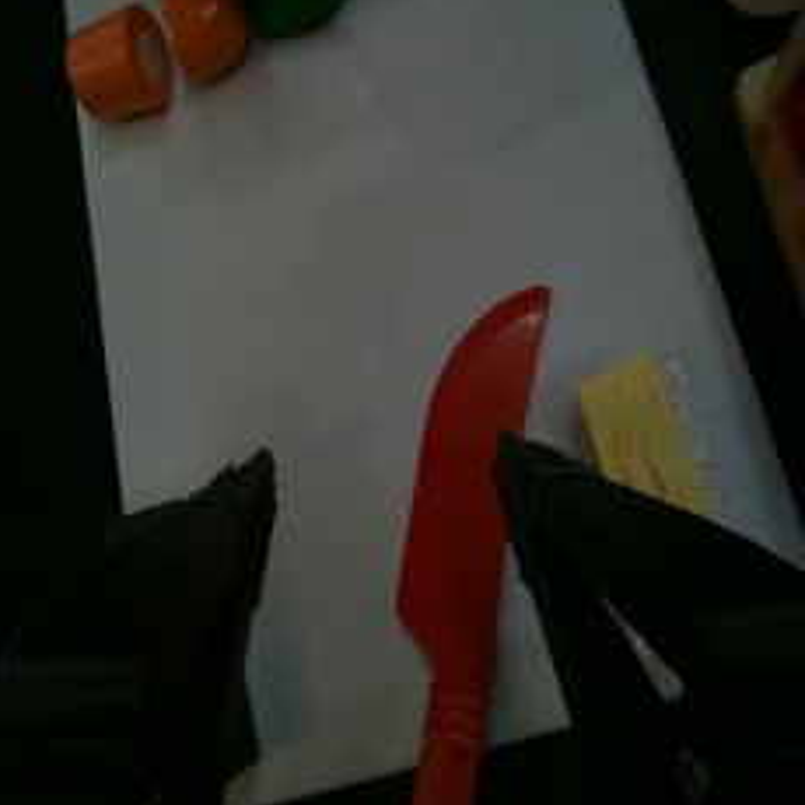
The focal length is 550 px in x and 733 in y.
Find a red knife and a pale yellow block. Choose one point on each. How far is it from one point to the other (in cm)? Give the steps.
Red knife: at (460, 551), depth ≈ 21.6 cm
Pale yellow block: at (649, 428), depth ≈ 17.7 cm
Gap in the image plane ≈ 6.5 cm
Depth gap = 21.6 - 17.7 = 3.9 cm
Straight-line distance = √(gap in the image plane² + depth gap²) = √(6.5² + 3.9²) = 7.6 cm
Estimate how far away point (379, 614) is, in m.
0.231
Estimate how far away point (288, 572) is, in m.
0.247
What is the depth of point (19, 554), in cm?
30.1
